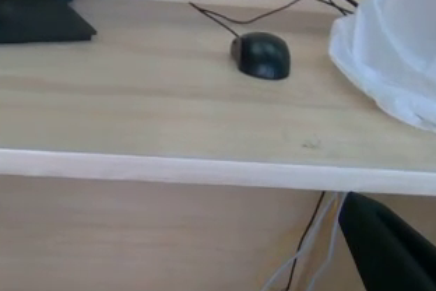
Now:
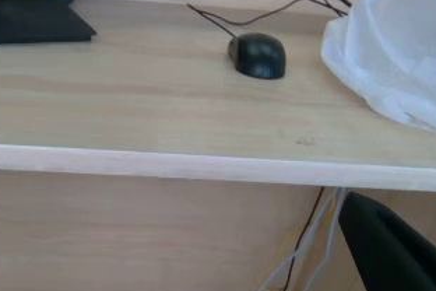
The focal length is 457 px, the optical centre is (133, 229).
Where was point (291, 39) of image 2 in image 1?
[295, 38]
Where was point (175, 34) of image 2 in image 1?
[177, 33]
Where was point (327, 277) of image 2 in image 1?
[330, 278]
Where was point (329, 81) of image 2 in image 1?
[334, 82]
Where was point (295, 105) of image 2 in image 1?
[301, 107]
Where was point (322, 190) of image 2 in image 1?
[324, 193]
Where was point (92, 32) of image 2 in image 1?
[93, 32]
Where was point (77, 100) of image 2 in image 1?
[77, 102]
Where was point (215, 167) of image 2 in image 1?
[220, 172]
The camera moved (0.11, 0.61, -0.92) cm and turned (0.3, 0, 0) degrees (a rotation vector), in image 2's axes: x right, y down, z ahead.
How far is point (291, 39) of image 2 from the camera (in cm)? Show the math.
Match in image 1: (295, 38)
Lens distortion: small
With the camera's turn undone = (295, 38) rotated by (-0.3, 0, 0) degrees = (295, 41)
Shift in x = 295 - 291 = 4 px, too small to triangulate
Depth by eye: about 57.2 cm
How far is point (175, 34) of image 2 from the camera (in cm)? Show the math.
Match in image 1: (177, 33)
Lens distortion: small
With the camera's turn undone = (177, 33) rotated by (-0.3, 0, 0) degrees = (177, 36)
Shift in x = 177 - 175 = 2 px, too small to triangulate
Depth by eye: about 55.1 cm
